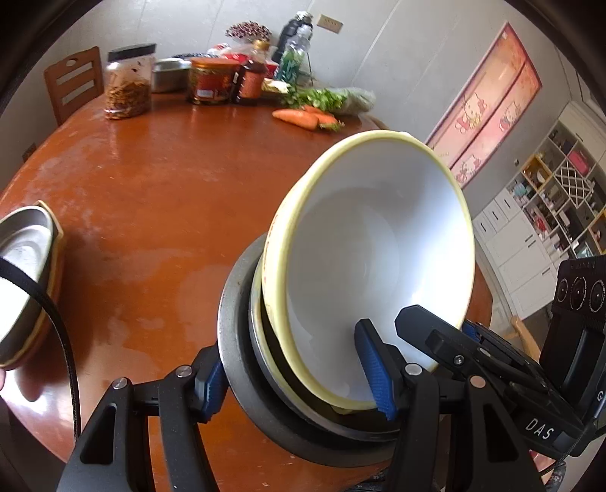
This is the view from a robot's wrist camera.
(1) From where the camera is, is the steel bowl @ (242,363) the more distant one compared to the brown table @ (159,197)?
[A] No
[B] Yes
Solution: A
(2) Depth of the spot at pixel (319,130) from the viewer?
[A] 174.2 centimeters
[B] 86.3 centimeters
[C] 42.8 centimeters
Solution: C
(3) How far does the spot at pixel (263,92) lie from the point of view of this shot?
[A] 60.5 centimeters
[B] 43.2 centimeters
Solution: B
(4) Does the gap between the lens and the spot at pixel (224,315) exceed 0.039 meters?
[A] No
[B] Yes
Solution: B
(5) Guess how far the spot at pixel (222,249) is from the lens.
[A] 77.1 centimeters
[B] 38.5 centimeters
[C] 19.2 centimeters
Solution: C
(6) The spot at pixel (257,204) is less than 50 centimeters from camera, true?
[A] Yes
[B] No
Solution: A
